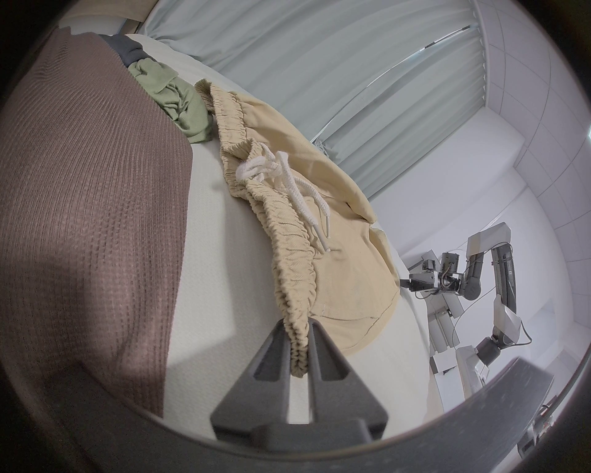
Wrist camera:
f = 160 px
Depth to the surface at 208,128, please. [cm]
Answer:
13.2
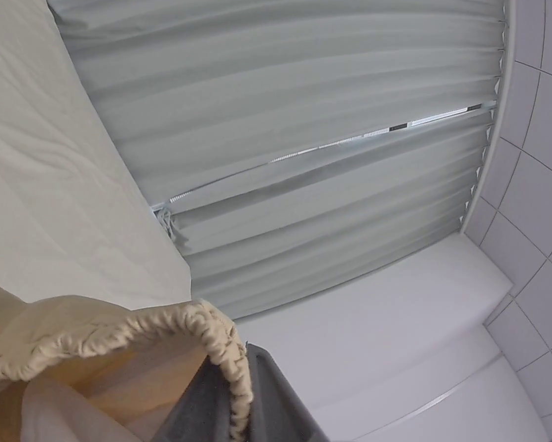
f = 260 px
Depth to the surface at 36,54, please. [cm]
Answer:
46.9
